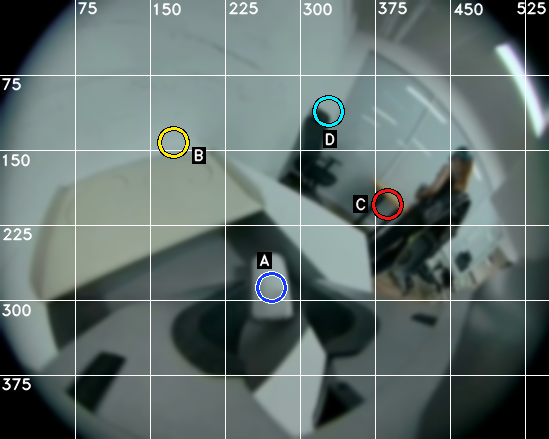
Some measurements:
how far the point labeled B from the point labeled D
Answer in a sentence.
It's about 1.927 m.
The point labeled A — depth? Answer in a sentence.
The depth is 0.111 m.
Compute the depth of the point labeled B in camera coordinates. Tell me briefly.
0.265 m from the camera.
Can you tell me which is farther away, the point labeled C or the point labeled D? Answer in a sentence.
The point labeled C is more distant.
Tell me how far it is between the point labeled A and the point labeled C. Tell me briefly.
Around 2.346 m.
